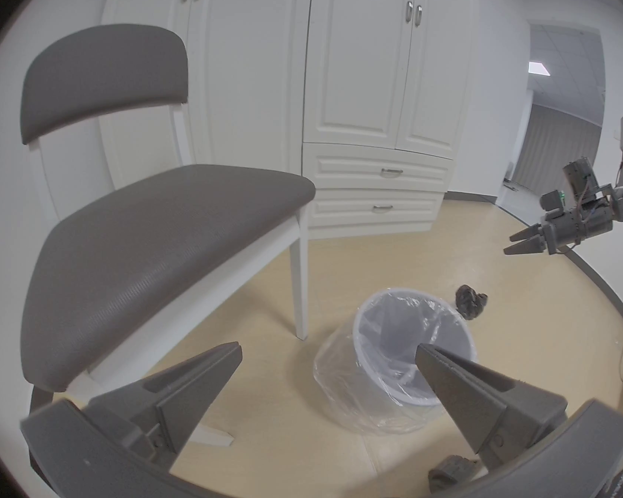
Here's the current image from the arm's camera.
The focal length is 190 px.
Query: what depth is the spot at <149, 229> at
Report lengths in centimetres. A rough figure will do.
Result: about 15 cm
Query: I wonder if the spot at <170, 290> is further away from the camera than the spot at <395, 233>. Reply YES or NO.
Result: NO
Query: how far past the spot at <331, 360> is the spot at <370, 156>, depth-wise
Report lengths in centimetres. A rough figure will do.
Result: about 43 cm
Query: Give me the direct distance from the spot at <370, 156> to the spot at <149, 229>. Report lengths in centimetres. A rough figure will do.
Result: about 78 cm
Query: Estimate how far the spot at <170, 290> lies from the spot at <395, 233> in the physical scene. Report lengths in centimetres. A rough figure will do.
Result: about 108 cm
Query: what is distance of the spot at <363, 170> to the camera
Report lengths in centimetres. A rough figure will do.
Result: about 76 cm
